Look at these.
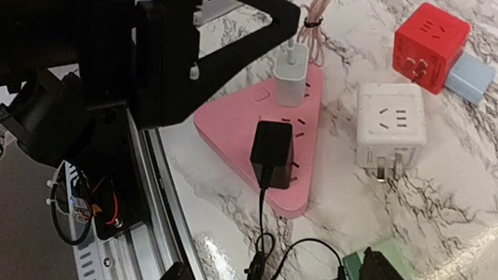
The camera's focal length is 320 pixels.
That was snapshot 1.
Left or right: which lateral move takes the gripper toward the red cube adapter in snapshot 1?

right

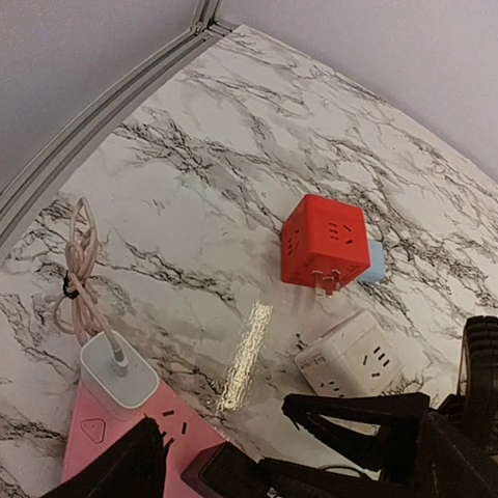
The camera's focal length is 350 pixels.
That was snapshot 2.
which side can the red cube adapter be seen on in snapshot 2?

right

